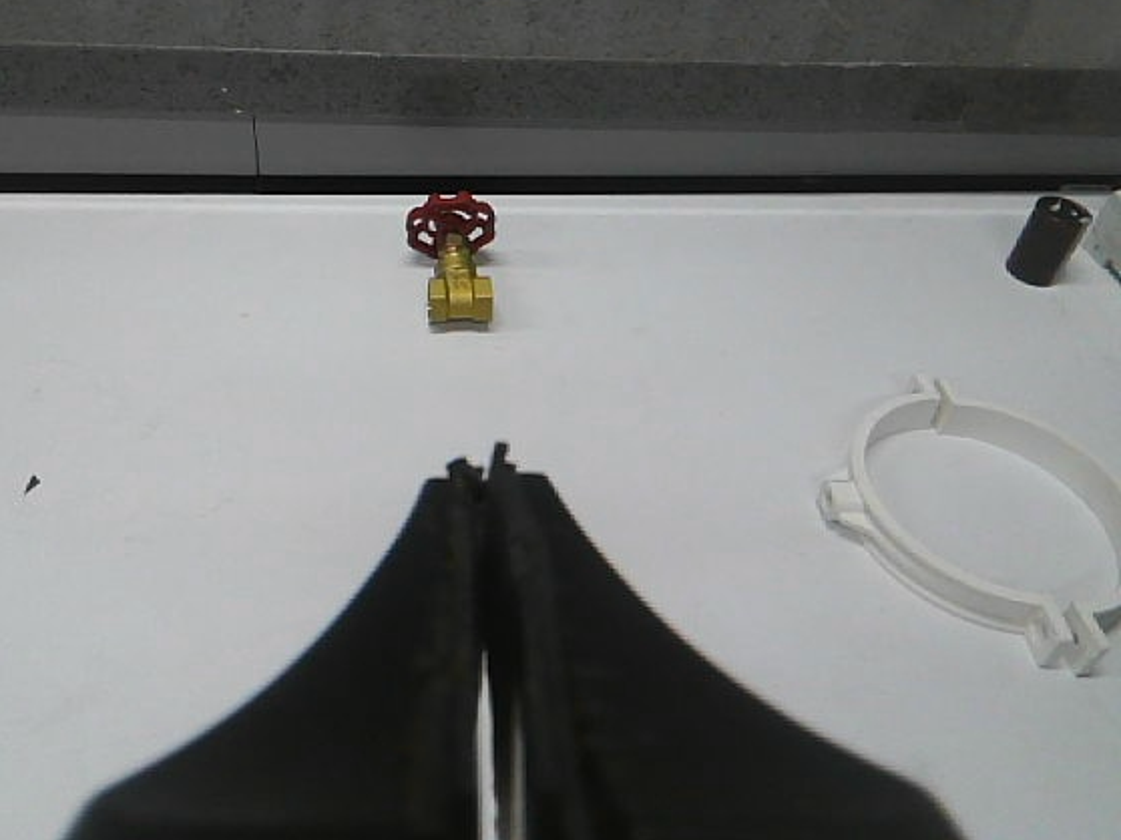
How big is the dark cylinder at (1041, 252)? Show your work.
Real size: about 5.3 cm
Opposite edges: (1026, 282), (1070, 199)
Apparent size = sqrt((1070 - 1026)^2 + (282 - 199)^2) = 94 px
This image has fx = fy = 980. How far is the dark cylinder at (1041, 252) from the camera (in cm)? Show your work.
Depth = focal length * real size / apparent size = 980 * 5.3 / 94 = 55.3 cm
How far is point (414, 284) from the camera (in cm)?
56.0
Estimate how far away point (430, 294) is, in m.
0.522
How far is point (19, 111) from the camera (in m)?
0.569
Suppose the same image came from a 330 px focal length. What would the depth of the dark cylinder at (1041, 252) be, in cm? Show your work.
Depth = focal length * real size / apparent size = 330 * 5.3 / 94 = 18.6 cm
